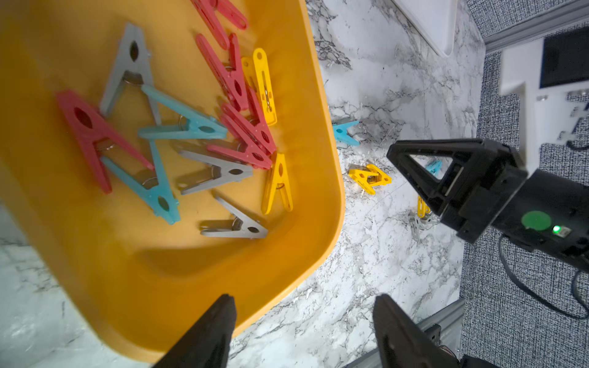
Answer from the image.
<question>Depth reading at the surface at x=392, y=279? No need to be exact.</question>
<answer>Its depth is about 14 inches.</answer>
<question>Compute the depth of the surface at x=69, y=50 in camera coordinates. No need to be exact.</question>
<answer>Depth: 5 inches.</answer>
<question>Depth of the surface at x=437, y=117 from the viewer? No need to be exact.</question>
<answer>About 17 inches from the camera.</answer>
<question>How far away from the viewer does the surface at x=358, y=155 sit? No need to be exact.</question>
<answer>Approximately 11 inches.</answer>
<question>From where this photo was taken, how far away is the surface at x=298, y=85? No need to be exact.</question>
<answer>Roughly 6 inches.</answer>
